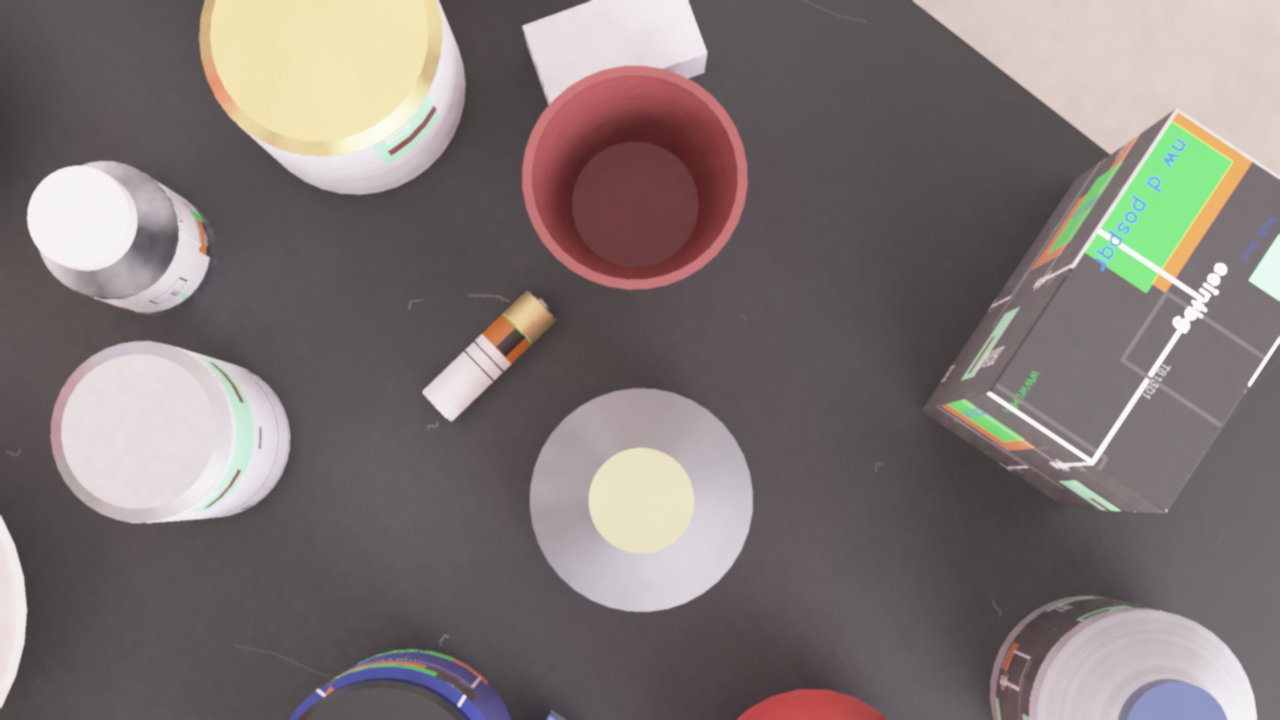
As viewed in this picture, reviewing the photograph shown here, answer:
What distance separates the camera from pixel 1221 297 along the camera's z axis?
28.27 inches

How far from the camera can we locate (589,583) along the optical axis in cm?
77.3

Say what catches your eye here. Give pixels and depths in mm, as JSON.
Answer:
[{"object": "block", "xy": [614, 40], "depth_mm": 850}, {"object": "cup", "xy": [634, 177], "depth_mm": 884}]

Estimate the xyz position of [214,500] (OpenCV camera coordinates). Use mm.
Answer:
(-129, 43, 780)

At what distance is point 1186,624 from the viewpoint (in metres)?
0.78

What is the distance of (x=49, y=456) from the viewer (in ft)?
2.90

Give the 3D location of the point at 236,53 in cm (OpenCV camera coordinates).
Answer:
(-12.2, -9.3, 78.0)

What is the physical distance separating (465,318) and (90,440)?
0.17 m

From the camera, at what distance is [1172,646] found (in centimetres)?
76.4

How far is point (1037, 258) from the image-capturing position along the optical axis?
2.736 feet

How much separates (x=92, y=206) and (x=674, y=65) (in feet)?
0.66

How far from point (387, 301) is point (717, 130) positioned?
0.464 feet

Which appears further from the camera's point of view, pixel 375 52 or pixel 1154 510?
pixel 375 52

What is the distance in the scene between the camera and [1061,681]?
77.1cm

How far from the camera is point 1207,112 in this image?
66.20 inches

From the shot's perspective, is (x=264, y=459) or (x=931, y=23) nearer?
(x=264, y=459)

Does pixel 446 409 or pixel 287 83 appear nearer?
pixel 287 83

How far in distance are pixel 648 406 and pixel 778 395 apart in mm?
120
